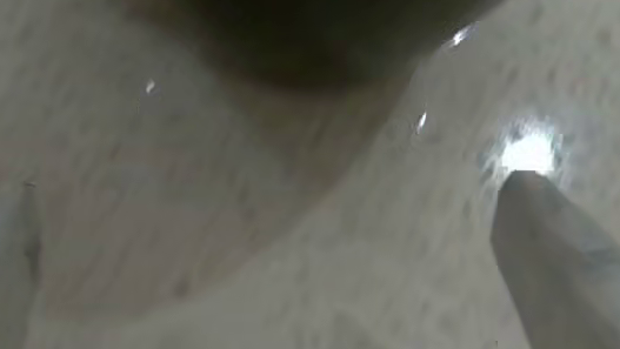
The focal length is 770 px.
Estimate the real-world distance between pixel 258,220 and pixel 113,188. 3.4 cm
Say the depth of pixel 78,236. 16.8 cm
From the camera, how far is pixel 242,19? 13.5 cm
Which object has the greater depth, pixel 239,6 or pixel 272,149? pixel 272,149
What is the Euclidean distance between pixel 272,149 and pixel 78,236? 4.9 cm
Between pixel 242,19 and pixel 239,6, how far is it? 0.5 cm
